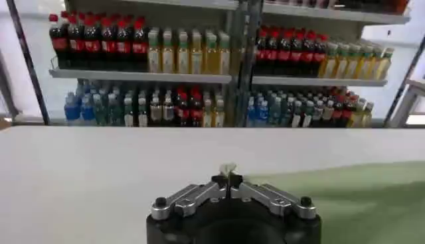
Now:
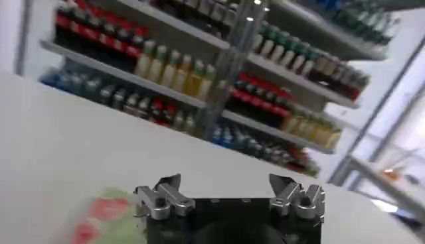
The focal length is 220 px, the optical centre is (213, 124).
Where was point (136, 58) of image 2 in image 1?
[145, 53]
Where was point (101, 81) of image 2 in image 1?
[120, 90]
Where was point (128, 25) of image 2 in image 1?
[124, 21]
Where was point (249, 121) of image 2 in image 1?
[282, 80]
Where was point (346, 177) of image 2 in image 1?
[409, 105]
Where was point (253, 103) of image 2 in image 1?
[281, 58]
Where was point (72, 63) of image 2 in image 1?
[88, 82]
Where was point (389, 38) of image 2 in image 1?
out of view
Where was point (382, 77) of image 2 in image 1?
out of view
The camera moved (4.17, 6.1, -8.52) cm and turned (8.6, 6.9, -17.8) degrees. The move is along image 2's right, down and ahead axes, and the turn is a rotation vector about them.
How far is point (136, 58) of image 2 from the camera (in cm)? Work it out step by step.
Match in image 1: (145, 53)
Lens distortion: small
Corrected for the turn = (145, 53) rotated by (-8.6, -6.9, 17.8) degrees = (139, 64)
Parallax in y = 64 - 58 = 6 px, too small to triangulate
Depth by eye ~ 117.5 cm
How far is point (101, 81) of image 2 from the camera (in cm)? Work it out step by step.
Match in image 1: (120, 90)
Lens distortion: small
Corrected for the turn = (120, 90) rotated by (-8.6, -6.9, 17.8) degrees = (100, 90)
Parallax in y = 90 - 81 = 9 px, too small to triangulate
Depth by eye ~ 128.6 cm
